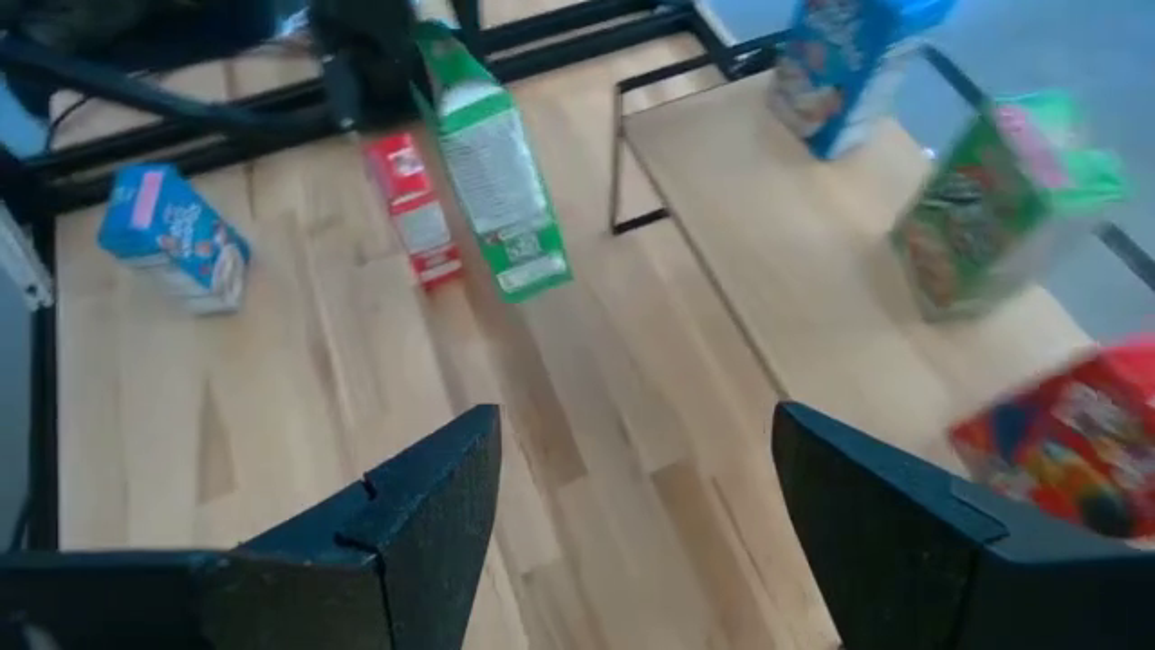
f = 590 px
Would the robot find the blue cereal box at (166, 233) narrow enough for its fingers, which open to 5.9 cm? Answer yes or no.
No.

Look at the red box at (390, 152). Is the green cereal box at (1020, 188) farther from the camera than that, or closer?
closer

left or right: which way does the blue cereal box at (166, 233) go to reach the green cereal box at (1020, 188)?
right

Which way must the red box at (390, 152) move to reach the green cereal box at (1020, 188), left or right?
right

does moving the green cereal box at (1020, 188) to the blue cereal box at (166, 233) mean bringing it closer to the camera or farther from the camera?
farther

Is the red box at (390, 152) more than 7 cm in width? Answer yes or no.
No.

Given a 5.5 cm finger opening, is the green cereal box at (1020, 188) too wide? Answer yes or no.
Yes.

